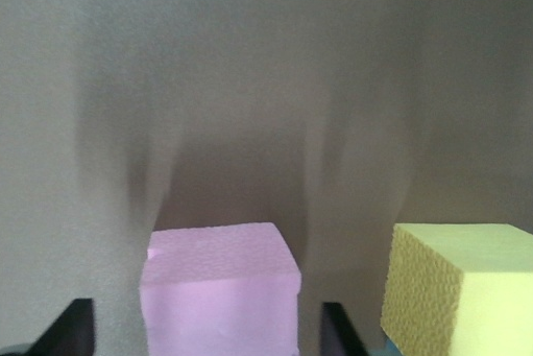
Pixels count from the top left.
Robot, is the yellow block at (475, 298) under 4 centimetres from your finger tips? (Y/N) N
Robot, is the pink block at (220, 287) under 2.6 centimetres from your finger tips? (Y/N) N
